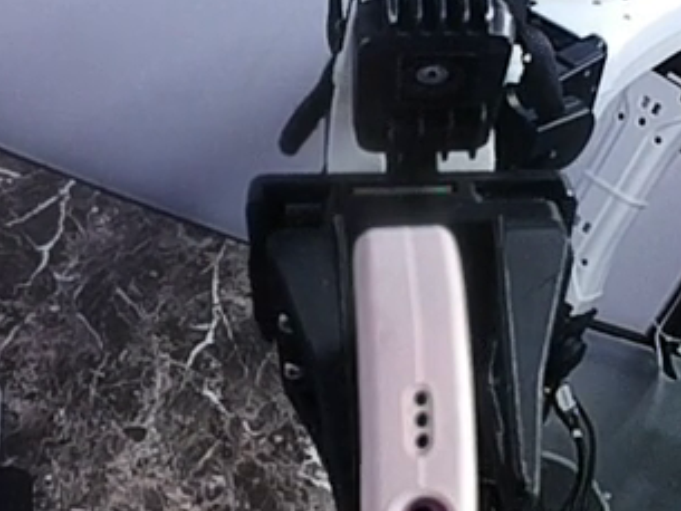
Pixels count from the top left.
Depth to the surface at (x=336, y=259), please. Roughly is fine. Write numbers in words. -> Twenty-one centimetres
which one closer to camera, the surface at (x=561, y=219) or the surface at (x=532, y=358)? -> The surface at (x=532, y=358)
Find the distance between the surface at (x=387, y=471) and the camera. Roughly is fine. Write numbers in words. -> Eight centimetres
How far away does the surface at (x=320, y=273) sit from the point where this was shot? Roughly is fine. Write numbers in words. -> Twenty-one centimetres
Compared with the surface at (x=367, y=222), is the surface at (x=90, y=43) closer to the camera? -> No
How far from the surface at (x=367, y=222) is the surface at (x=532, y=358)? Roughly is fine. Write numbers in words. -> Six centimetres
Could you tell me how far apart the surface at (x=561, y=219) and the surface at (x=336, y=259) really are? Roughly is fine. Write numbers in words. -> Seven centimetres
